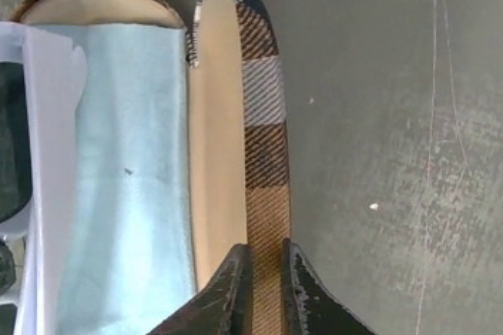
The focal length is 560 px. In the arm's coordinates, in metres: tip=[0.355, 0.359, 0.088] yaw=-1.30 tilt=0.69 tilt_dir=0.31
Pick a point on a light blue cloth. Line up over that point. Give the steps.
Light blue cloth: at (128, 277)
Where the gripper would land: (276, 198)
Offset right in the image ≈ -0.051 m
Offset up in the image ≈ -0.024 m
Image right, in the arm's axes = (cos(yaw), sin(yaw)) = (cos(-1.30), sin(-1.30)) = (0.267, -0.964)
Image up, in the arm's axes = (-sin(yaw), cos(yaw)) = (0.964, 0.267)
Move = offset right × image right + offset up × image up = -0.051 × (0.267, -0.964) + (-0.024) × (0.964, 0.267) = (-0.037, 0.043) m
Target = tip + move = (0.355, 0.359) + (-0.037, 0.043) = (0.318, 0.402) m
Length of the move = √((-0.037)² + 0.043²) = 0.057 m
Lined up to begin with (within 0.02 m)? 0.057 ≥ 0.02, so no
